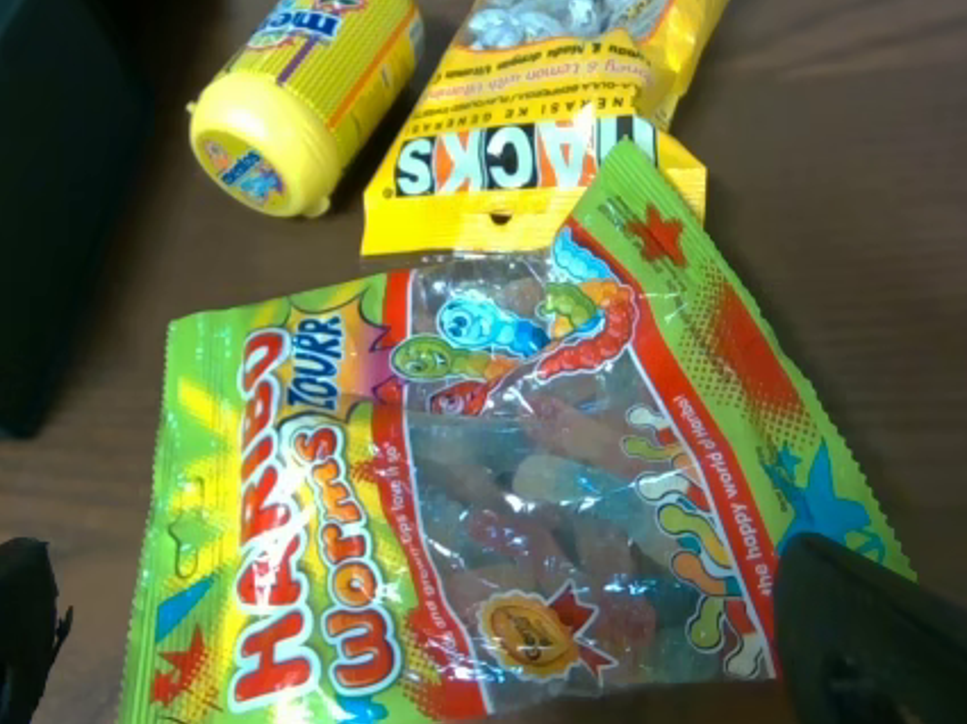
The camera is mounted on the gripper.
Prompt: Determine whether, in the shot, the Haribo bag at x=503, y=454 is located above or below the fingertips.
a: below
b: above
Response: b

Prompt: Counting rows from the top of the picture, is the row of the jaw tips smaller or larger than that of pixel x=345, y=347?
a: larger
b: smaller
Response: a

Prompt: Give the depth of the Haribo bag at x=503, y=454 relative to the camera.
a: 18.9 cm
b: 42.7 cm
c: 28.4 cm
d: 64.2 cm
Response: a

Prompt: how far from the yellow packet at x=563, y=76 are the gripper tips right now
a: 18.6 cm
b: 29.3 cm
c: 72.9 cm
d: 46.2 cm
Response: a

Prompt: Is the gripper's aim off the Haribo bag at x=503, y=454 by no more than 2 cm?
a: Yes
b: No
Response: b

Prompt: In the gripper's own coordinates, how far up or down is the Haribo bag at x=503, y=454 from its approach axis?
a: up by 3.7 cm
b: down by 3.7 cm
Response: b

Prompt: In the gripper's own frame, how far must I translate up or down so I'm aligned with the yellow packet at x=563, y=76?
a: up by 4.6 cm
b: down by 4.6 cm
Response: a

